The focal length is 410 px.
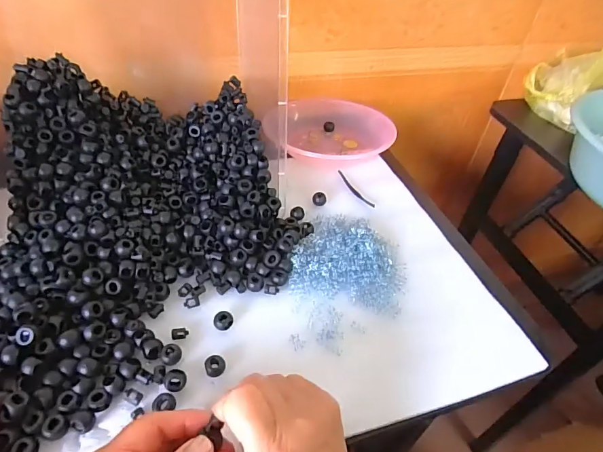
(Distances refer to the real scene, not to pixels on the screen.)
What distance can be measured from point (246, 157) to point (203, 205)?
0.074m

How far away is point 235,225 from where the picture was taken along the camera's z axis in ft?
1.382

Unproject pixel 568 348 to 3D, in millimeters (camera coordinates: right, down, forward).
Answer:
(457, 210, 693)

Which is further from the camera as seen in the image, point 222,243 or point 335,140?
point 335,140

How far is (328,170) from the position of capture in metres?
0.561

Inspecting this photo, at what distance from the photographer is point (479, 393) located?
1.164 feet

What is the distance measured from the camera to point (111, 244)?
1.292ft

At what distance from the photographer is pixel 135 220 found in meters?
0.416

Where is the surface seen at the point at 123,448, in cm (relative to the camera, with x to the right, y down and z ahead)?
(-10.8, 13.5, 24.6)

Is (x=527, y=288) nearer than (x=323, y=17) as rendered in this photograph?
No

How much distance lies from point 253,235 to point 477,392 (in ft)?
0.833

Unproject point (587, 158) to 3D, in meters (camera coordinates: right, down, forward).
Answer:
(0.381, -0.090, 0.540)

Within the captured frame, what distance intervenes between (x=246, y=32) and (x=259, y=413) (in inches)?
16.56

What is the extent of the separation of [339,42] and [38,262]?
0.495 metres

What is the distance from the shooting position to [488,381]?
358 millimetres

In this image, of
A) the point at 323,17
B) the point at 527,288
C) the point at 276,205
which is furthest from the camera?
the point at 527,288

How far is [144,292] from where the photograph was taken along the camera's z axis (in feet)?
1.271

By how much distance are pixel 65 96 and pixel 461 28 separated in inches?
23.50

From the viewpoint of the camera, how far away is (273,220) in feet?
1.493

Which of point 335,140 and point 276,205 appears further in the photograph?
point 335,140

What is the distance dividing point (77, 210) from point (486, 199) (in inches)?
29.48

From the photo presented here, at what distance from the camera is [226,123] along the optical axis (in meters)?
0.486

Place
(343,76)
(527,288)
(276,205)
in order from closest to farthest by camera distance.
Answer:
(276,205) < (343,76) < (527,288)
